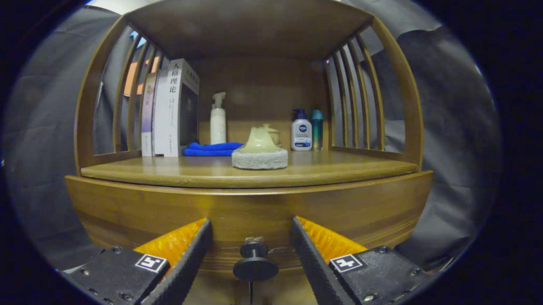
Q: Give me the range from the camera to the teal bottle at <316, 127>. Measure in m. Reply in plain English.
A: Measured from the camera, the teal bottle at <316, 127> is 0.493 metres away.
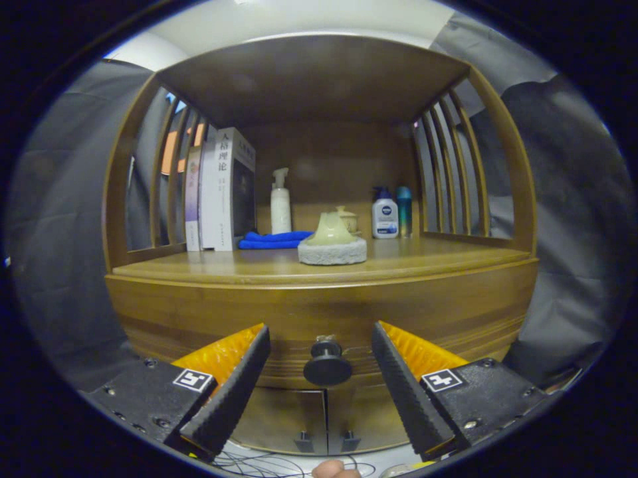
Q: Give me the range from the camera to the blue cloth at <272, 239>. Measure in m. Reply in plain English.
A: Measured from the camera, the blue cloth at <272, 239> is 0.360 metres away.
